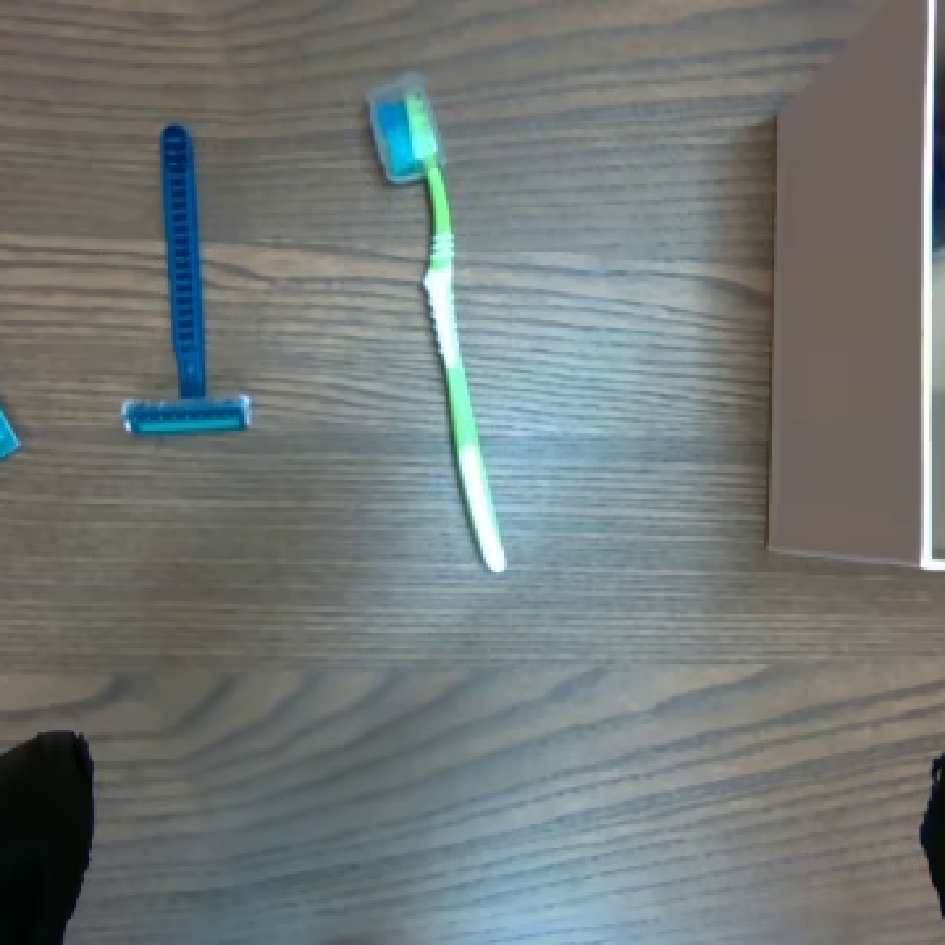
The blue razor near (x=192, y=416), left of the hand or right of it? To reach the blue razor near (x=192, y=416), the hand has to go left.
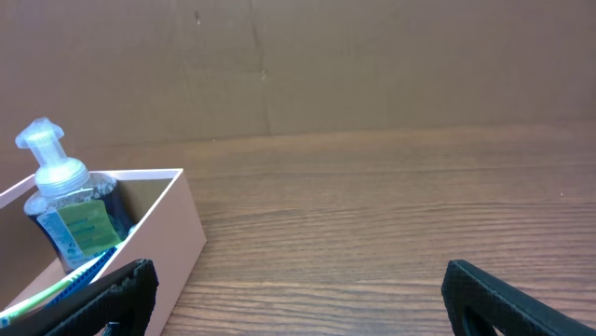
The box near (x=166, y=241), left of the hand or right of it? To reach the box near (x=166, y=241), the hand has to go left.
